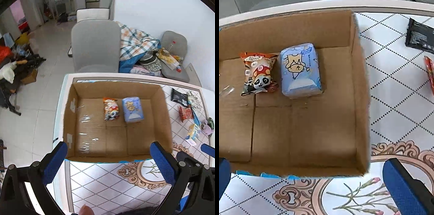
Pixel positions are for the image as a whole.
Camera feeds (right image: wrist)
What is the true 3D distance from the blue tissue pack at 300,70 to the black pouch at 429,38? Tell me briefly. Straight line: 0.295 meters.
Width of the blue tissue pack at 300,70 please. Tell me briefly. Just about 0.073 meters.
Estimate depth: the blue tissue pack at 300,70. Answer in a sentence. I'd estimate 0.336 meters.
